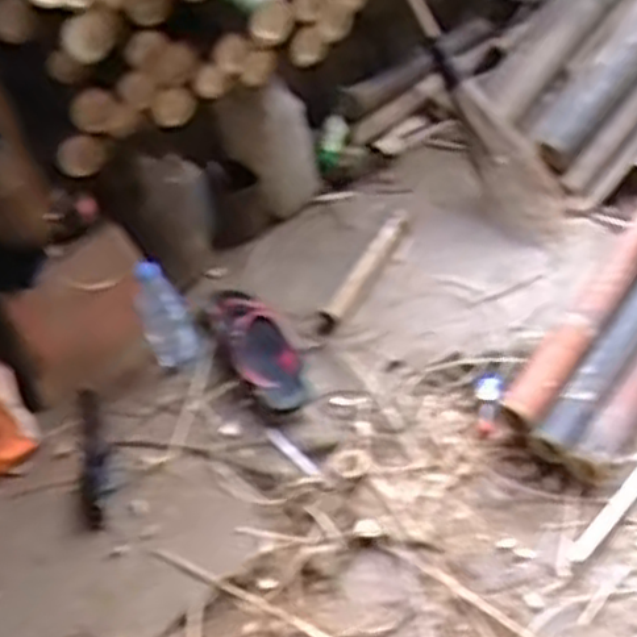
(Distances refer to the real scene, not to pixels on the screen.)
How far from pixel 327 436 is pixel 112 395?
1.353 ft

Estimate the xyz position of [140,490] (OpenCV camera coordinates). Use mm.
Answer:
(-298, 288, 1625)

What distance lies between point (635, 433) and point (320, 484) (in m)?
0.525

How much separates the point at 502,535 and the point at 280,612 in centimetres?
36.9

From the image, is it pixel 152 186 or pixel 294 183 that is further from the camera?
pixel 294 183

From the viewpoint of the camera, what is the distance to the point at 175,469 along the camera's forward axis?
1644mm

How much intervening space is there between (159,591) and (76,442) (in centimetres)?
33.1

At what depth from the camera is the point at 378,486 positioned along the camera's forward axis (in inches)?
62.48

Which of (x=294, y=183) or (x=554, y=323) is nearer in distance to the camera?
(x=554, y=323)

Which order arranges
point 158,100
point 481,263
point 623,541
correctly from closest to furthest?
point 623,541 → point 158,100 → point 481,263

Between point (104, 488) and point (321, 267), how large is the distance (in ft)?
2.015

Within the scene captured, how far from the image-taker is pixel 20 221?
62.64 inches

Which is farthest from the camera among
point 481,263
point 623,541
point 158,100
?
point 481,263

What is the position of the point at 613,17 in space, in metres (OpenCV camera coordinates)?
(0.611, -0.620, 2.011)

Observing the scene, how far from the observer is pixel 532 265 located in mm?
1837

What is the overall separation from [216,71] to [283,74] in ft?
0.792

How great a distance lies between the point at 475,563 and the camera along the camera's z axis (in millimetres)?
1491

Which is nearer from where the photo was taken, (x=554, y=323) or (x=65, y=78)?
(x=65, y=78)

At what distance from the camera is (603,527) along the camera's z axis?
1.489 meters

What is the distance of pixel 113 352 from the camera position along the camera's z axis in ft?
5.780

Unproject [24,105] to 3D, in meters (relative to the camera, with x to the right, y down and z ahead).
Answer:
(-0.456, -0.329, 1.564)

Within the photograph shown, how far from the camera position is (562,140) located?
75.33 inches

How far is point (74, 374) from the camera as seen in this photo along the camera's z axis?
5.753 ft
